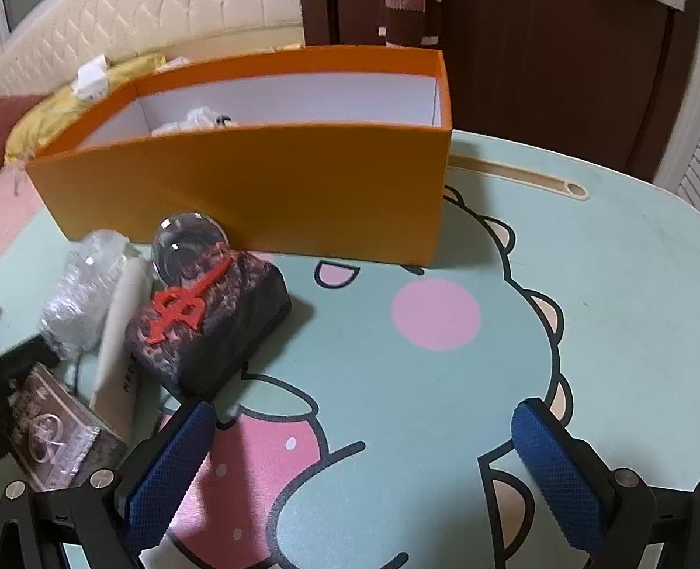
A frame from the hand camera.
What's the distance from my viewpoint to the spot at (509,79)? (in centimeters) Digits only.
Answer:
57.0
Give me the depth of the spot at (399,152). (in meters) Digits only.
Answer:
0.116
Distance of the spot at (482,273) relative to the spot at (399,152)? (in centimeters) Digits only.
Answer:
6.9
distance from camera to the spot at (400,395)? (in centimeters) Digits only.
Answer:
11.8
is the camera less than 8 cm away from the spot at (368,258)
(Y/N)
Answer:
N
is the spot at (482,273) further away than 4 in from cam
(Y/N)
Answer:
Y
